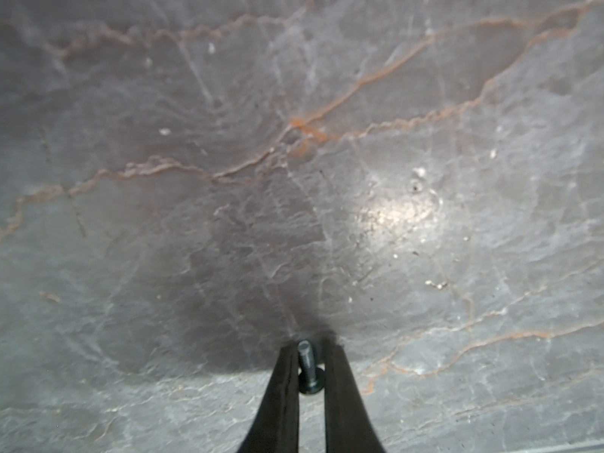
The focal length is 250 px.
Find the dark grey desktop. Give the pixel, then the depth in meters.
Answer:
(452,236), 0.080 meters

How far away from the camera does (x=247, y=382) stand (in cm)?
10.1

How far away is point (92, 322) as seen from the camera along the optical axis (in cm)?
8.4

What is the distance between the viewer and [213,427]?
0.364ft

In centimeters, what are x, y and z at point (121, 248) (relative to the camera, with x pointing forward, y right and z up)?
(7.4, -5.2, -0.6)

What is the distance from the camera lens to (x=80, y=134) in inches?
2.41

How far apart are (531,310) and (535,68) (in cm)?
8.2

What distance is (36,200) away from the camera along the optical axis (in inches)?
2.63

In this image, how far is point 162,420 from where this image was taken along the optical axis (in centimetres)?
10.7

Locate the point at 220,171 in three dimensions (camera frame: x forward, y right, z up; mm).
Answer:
(67, -21, 14)

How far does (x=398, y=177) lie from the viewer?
0.071 m

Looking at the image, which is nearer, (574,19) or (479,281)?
(574,19)

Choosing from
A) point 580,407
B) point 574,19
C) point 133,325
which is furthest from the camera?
point 580,407

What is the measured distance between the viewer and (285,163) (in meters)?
0.067

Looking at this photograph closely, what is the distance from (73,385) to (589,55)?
18.5 centimetres

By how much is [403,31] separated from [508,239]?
0.069 meters

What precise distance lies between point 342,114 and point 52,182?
75 millimetres

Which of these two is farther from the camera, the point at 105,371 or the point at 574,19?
the point at 105,371
